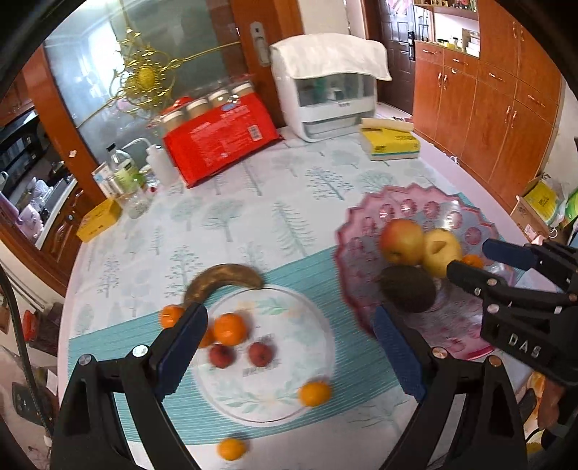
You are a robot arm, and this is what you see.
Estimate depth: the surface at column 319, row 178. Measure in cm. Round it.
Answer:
45
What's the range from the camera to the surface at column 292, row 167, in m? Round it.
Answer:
0.50
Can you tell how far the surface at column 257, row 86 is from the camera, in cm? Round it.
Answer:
53
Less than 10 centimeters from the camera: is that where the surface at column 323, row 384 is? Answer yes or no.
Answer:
No.
